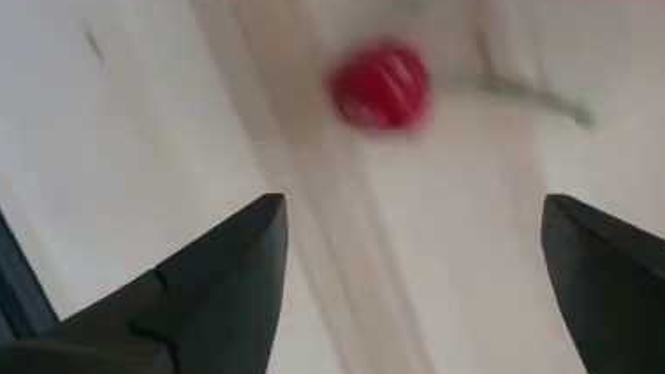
### Is the red cherry at (380, 81) less than 2 cm from the gripper's fingertips?
No

